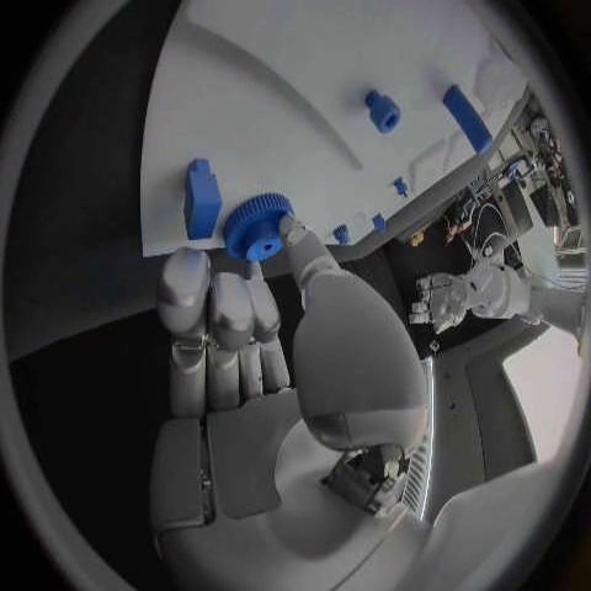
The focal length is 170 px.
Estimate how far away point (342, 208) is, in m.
0.182
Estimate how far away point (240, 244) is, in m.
0.129
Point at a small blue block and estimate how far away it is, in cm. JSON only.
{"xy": [202, 196], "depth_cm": 5.7}
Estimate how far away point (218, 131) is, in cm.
5.6
